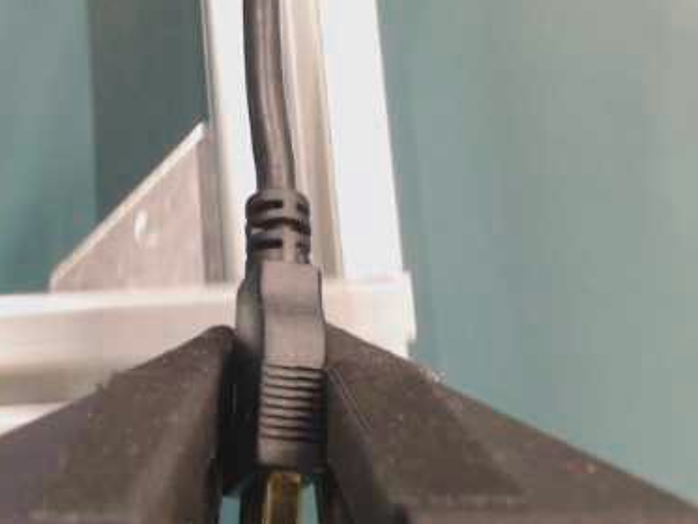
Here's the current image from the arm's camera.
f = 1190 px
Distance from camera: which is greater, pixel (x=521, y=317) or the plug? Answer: Pixel (x=521, y=317)
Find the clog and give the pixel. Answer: No clog in view
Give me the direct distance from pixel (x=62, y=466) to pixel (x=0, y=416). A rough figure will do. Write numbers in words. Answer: Ninety-eight millimetres
